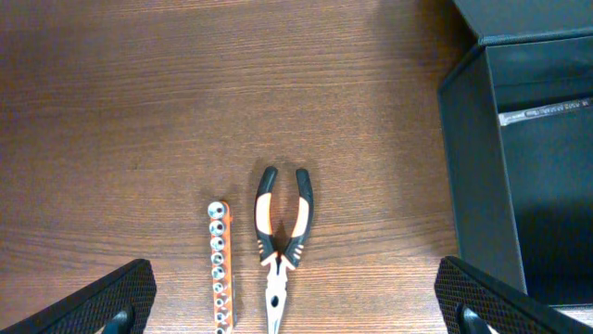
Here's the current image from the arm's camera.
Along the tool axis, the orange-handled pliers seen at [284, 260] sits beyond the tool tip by 13.4 cm.
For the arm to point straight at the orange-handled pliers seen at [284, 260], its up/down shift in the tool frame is 12.0 cm down.
